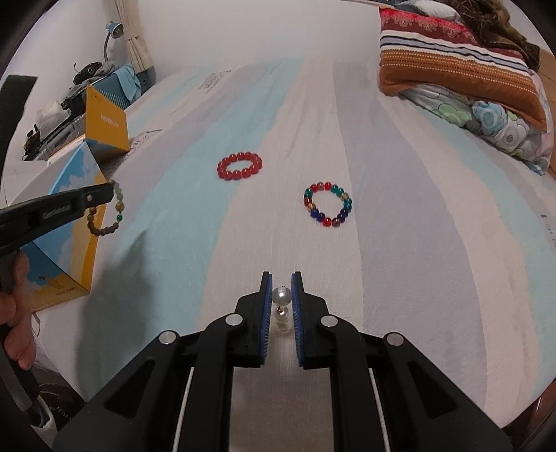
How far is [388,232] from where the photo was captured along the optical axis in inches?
8.69

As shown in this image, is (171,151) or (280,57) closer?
(171,151)

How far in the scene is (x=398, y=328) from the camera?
155 mm

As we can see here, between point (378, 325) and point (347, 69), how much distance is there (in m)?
1.006

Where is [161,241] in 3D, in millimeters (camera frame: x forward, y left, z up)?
(227, 148, -17)

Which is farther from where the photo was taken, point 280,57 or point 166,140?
point 280,57

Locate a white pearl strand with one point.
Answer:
(281,296)

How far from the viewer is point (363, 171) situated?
29.4 centimetres

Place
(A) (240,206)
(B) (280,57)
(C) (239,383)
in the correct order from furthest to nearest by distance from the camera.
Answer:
(B) (280,57)
(A) (240,206)
(C) (239,383)

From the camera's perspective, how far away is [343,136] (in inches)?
14.81

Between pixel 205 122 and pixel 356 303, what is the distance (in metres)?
0.512

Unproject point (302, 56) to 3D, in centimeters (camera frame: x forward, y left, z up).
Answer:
(83.4, -9.4, 86.5)

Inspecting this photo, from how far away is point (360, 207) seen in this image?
0.246 meters

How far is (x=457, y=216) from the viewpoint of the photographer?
0.229 meters

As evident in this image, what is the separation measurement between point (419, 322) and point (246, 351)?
172 mm

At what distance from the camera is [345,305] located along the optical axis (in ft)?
0.571

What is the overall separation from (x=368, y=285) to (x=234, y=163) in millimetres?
260

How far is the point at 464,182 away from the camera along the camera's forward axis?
10.97 inches
